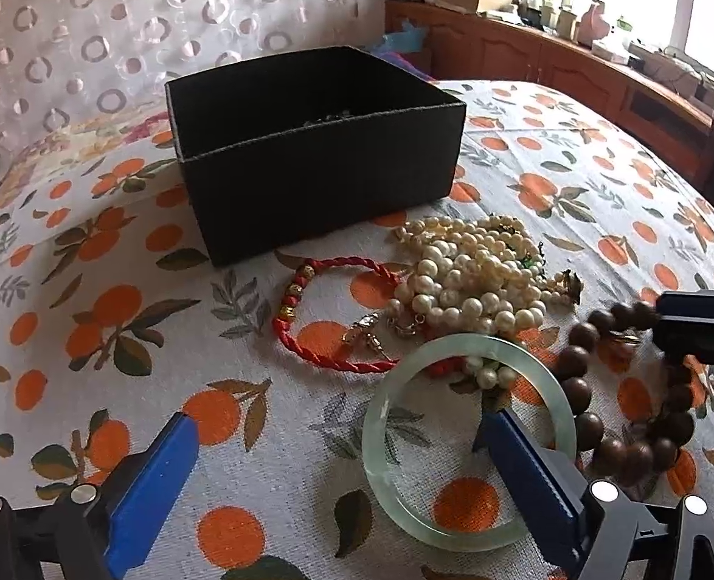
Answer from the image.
The distance between the lens and the point at column 558, row 403 is 0.109 meters.
The picture puts the wooden cabinet at column 589, row 73 at a depth of 0.959 meters.
The estimated depth of the orange-print cloth at column 58, row 286 from the camera is 0.152 meters.
As for the point at column 481, row 148 and the black box at column 314, row 146, the farther away is the point at column 481, row 148.
Looking through the camera, the point at column 224, row 517 is about 0.094 meters away.
